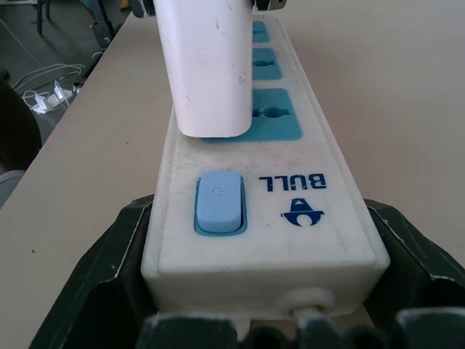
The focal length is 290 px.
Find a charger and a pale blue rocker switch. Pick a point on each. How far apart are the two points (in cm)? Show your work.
Charger: at (204, 66), depth ≈ 6.9 cm
Pale blue rocker switch: at (219, 201), depth ≈ 6.9 cm
Difference across the image ≈ 3.3 cm
Depth difference = 6.9 - 6.9 = 0.0 cm
Distance = √(difference across the image² + depth difference²) = √(3.3² + 0.0²) = 3.3 cm
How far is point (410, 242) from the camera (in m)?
0.063
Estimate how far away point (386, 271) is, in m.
0.065
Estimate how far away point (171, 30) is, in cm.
6.6
